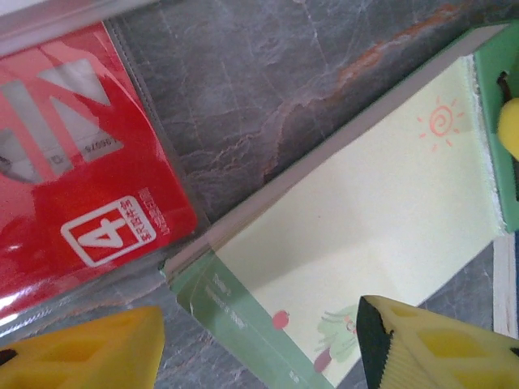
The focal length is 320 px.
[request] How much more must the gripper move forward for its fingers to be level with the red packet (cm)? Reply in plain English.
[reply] Around 1.0 cm to go.
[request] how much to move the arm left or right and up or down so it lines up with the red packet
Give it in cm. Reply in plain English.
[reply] 4.7 cm to the left and 3.3 cm up in the end effector's frame.
